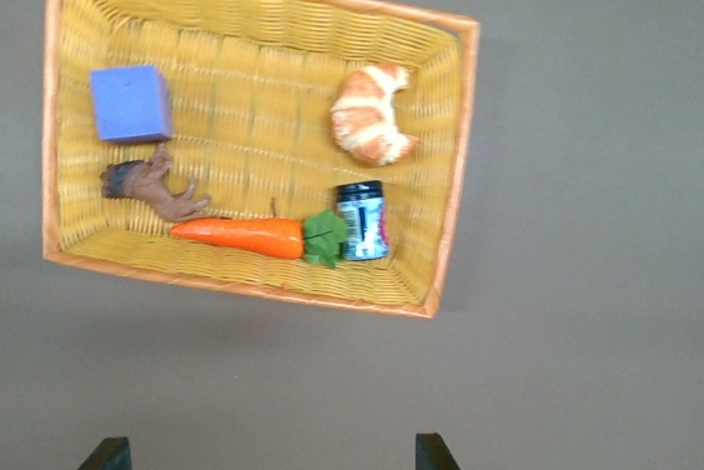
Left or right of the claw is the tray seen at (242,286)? Left
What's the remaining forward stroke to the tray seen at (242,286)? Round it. 13 inches
